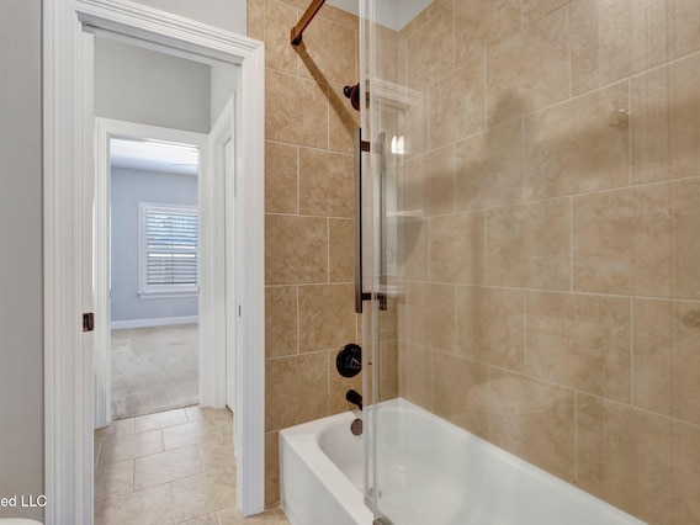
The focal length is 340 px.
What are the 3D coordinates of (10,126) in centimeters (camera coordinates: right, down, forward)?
(-119, -48, 112)

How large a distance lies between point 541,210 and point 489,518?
120cm

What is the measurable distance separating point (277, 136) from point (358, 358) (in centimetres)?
117

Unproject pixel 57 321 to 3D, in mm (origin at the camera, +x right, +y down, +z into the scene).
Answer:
(-1065, 212, 1176)

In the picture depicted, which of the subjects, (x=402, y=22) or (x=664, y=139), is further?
(x=402, y=22)

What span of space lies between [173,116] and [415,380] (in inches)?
101

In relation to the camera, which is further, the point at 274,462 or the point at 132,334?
the point at 132,334

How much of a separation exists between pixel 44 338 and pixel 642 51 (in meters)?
2.14

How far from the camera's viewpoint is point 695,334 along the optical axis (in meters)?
0.95

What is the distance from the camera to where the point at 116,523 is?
1453 mm

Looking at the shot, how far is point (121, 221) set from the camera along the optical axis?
565cm

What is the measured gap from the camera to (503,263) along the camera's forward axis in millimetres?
1427

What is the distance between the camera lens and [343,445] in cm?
170

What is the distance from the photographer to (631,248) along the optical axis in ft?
3.49

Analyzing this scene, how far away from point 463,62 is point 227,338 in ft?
7.57

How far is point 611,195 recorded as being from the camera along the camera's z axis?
109cm

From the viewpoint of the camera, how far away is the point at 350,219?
182 centimetres

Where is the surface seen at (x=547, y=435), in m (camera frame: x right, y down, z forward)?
(0.72, 0.63, 1.28)

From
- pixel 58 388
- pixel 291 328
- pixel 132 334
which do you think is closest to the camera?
pixel 58 388

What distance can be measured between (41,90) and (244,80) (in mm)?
753

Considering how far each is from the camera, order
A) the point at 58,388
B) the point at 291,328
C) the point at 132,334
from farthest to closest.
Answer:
the point at 132,334 > the point at 291,328 > the point at 58,388

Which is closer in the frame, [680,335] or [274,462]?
[680,335]

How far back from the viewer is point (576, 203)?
118 centimetres
